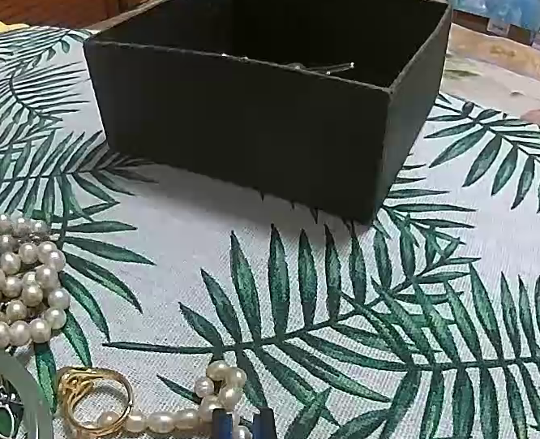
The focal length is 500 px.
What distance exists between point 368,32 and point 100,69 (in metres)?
0.14

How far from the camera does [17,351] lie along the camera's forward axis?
14.2 cm

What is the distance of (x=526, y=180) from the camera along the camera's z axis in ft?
0.70

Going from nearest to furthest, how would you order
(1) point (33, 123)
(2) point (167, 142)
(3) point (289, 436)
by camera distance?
(3) point (289, 436)
(2) point (167, 142)
(1) point (33, 123)

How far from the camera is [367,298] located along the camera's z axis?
160 mm

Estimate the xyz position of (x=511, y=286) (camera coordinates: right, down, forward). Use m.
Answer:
(0.087, 0.021, 0.164)

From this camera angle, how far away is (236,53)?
294 mm

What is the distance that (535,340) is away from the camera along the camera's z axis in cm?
14.6

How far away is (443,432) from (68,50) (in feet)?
1.15

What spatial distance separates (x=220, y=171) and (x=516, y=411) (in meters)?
0.14

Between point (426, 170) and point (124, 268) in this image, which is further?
point (426, 170)

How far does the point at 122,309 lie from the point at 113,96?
0.316ft

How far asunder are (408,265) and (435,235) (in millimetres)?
21

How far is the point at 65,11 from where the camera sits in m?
1.15

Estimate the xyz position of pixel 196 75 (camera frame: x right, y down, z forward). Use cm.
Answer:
(-2.6, -5.3, 17.5)

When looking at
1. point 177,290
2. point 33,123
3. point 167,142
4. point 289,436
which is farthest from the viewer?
point 33,123

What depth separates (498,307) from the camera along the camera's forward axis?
156mm

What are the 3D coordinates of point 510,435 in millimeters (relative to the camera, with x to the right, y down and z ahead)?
(70, 58, 121)

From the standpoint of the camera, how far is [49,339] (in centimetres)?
14.6

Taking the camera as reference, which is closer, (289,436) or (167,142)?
(289,436)

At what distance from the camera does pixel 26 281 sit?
15.2cm

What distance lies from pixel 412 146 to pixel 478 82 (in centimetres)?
89.8

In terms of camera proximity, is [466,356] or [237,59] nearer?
[466,356]
